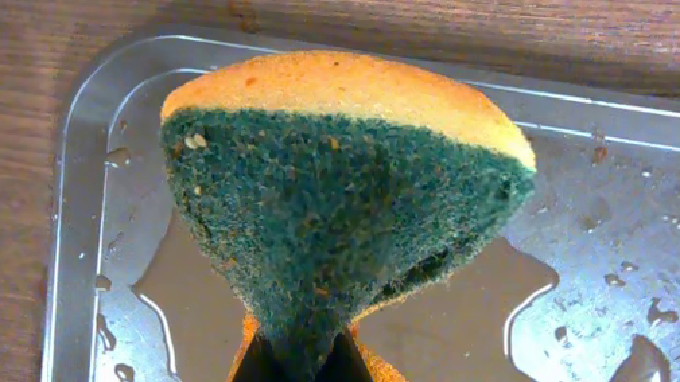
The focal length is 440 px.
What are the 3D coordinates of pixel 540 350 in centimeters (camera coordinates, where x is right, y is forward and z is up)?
(8.1, 18.5, -6.5)

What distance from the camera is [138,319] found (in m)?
0.188

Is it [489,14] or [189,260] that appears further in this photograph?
[189,260]

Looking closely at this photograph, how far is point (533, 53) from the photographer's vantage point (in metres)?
0.164

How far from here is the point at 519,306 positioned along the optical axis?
0.182 metres

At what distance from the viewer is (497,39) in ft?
0.537

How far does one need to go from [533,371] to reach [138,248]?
6.82 inches

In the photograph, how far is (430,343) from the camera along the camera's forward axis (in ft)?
0.610

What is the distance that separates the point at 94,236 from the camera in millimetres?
182

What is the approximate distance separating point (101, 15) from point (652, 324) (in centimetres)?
25.1

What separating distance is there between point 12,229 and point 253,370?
176 mm

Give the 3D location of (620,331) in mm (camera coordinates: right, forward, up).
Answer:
(111, 183, -56)

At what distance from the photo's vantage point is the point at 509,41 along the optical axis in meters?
0.164

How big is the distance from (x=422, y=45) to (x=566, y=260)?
3.97 inches

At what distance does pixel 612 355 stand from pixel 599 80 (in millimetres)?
110

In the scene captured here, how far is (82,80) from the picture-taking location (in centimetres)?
17.0

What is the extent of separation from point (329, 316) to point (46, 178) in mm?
164

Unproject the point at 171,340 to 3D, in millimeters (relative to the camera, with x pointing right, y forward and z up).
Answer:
(-74, 189, -66)

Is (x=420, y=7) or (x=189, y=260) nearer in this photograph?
(x=420, y=7)

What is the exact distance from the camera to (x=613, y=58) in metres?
0.164
